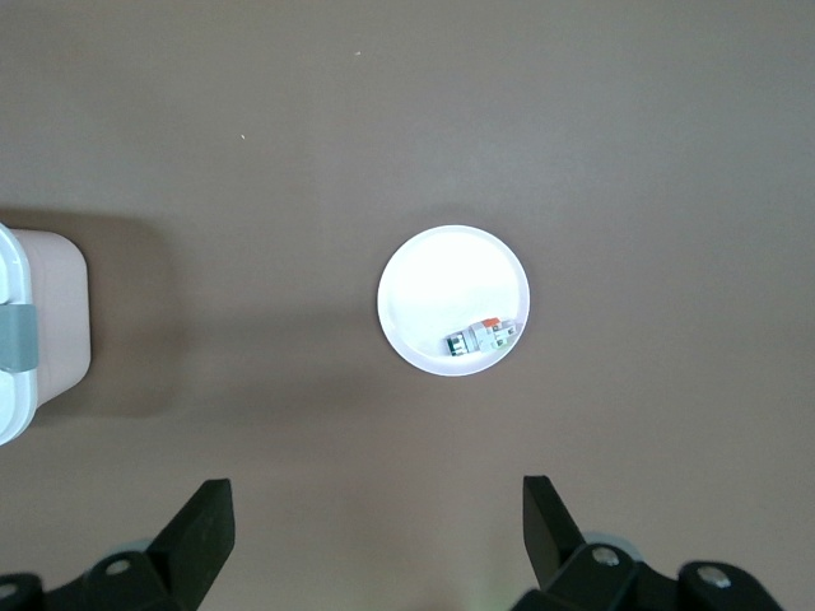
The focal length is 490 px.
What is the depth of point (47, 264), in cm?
51.6
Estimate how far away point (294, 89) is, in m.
0.58
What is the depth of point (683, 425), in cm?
64.3
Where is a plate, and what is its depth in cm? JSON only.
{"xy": [453, 276], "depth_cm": 60.5}
